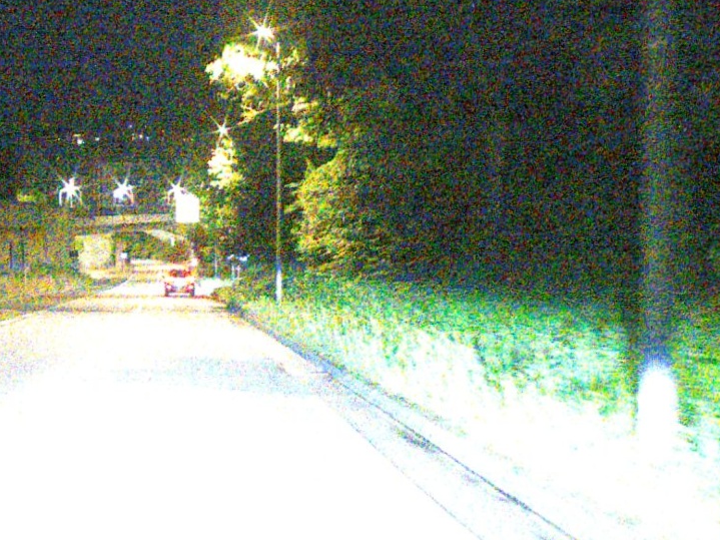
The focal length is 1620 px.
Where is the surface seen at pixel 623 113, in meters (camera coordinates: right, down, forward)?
(3.22, -1.83, 20.29)

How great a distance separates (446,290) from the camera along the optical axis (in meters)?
30.0

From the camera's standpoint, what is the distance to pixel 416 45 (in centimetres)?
2848

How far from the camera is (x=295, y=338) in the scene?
110 ft

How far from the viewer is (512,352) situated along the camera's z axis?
19863mm

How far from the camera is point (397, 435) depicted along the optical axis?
1562 cm

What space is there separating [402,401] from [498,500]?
662cm

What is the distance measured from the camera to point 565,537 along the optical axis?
31.7 feet

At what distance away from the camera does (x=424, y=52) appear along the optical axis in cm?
2968

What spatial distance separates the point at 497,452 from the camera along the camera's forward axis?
41.3ft

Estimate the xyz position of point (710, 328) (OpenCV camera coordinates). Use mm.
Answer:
(3088, 488, 14660)

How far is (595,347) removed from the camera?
693 inches

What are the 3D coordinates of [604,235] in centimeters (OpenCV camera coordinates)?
(320, -43, 2169)
